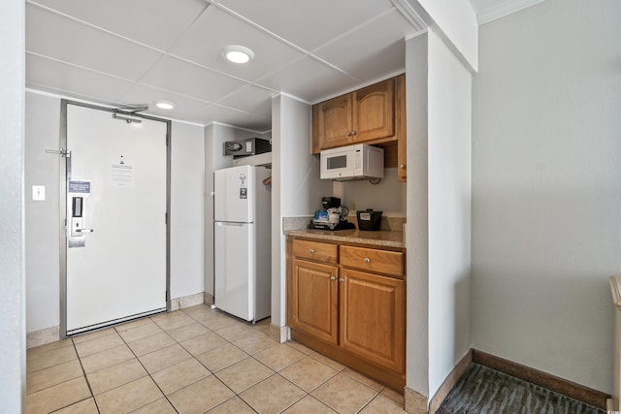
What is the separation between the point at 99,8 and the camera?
1479 millimetres

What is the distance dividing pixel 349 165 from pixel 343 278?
3.12 feet

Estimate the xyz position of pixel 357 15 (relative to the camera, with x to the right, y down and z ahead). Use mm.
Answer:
(252, -1030, 1544)

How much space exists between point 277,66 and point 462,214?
171 cm

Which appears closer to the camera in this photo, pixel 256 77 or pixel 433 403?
pixel 433 403

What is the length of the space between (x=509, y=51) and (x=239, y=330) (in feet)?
10.5

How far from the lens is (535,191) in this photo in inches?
75.5

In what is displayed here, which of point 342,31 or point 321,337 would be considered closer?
point 342,31

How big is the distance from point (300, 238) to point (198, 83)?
1.55 meters

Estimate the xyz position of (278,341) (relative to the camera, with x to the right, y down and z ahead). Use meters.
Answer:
(-0.28, 1.20, 2.56)

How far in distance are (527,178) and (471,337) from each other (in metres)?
1.24

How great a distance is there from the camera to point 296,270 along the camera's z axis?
2.51m

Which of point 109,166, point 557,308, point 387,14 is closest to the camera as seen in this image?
point 387,14

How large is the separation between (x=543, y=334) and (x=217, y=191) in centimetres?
315

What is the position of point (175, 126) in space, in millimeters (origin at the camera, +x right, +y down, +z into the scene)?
(-1580, -940, 3361)

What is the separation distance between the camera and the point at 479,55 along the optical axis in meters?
2.14

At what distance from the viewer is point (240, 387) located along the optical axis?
193 cm

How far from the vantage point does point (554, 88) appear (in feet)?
6.05

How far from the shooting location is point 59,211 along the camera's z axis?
8.61 feet

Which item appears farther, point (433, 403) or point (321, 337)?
point (321, 337)

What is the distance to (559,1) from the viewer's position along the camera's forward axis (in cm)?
183

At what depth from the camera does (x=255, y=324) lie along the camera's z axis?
2949 mm

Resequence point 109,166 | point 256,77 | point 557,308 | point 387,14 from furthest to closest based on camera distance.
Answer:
point 109,166 → point 256,77 → point 557,308 → point 387,14
